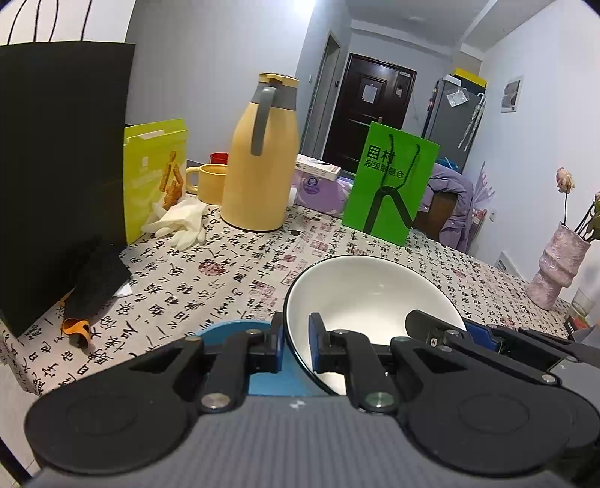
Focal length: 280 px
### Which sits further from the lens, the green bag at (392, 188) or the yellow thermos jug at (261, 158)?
the green bag

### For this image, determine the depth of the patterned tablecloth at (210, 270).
43.8 centimetres

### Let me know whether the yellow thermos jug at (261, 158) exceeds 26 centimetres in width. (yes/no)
no

